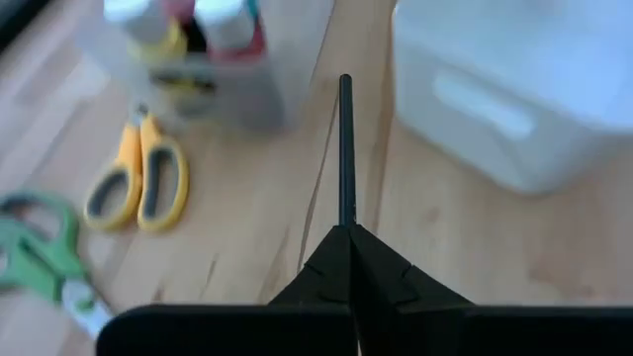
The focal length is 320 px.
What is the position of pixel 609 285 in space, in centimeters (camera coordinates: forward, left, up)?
(18.1, -16.6, -5.9)

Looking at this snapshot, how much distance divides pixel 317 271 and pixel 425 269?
144 mm

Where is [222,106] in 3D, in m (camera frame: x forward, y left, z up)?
(0.226, 0.069, 0.053)

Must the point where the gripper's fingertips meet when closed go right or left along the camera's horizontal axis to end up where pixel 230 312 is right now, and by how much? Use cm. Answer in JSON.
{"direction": "left", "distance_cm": 2.0}

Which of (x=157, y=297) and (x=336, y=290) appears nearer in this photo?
(x=336, y=290)

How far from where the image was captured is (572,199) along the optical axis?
20.6 centimetres

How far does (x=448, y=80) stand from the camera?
0.176 meters

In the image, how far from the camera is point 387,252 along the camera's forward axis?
0.082 meters

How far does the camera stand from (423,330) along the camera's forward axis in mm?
48

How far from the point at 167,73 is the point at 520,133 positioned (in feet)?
0.683

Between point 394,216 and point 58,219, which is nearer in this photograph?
point 394,216

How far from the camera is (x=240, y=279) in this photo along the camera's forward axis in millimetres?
204

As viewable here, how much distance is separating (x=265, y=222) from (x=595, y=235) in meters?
0.208

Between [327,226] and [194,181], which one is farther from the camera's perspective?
[194,181]

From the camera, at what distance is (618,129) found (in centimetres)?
13.5

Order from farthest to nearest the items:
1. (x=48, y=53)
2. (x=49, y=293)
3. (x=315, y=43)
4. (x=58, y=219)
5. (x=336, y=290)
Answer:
(x=48, y=53) > (x=315, y=43) > (x=58, y=219) > (x=49, y=293) > (x=336, y=290)

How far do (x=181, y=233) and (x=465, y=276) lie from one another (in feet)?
0.615

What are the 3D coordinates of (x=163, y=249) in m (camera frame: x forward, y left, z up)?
(0.219, 0.107, -0.047)

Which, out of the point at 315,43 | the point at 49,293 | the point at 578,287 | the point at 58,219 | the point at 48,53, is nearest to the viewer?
the point at 578,287

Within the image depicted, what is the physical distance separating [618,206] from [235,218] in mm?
250

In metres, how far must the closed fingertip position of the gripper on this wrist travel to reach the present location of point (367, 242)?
0.020

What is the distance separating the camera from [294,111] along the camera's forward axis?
0.255 metres

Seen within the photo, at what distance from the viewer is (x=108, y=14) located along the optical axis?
0.178 metres

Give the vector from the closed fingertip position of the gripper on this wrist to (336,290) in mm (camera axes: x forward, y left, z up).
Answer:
(-46, 7, -3)

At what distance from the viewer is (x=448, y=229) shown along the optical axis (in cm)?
20.5

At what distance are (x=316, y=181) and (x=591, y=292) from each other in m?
0.177

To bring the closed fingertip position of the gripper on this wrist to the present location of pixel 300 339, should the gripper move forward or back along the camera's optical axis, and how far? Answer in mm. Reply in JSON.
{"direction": "back", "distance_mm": 74}
